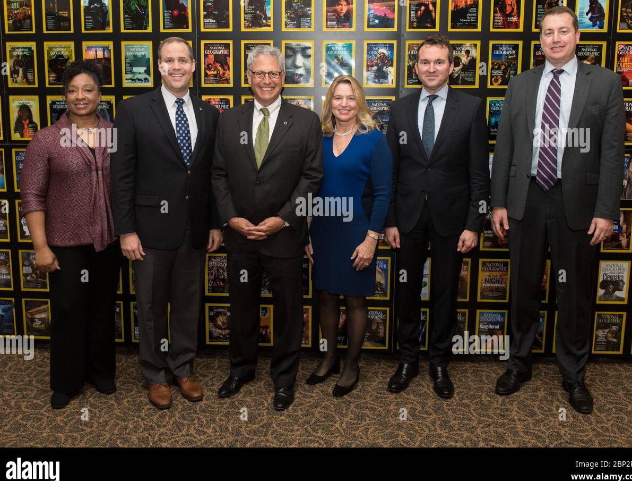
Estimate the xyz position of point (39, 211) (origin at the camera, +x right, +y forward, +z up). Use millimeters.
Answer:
(-1531, 3000, 162)

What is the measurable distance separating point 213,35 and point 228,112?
0.98 metres

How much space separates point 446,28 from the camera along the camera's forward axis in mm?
3600

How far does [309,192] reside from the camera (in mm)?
2966

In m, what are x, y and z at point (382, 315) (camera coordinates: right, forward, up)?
(0.48, 3.93, -0.55)

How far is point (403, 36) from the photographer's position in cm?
362

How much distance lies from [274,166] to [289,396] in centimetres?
133

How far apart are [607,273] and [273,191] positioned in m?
2.50

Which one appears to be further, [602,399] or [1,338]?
[1,338]

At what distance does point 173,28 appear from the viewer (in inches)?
146

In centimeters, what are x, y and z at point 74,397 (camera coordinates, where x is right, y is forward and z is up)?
(-144, 325, -94)

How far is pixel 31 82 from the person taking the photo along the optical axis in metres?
3.85

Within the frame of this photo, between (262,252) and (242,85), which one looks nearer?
(262,252)

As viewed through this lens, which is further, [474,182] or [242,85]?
[242,85]

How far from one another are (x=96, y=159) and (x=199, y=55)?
116 centimetres

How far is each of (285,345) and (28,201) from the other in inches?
64.4

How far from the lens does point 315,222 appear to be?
3.17 meters

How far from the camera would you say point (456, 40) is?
361cm

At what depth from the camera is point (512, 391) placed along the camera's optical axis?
3297 millimetres

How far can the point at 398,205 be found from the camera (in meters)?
3.25

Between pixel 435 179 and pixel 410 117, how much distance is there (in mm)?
409
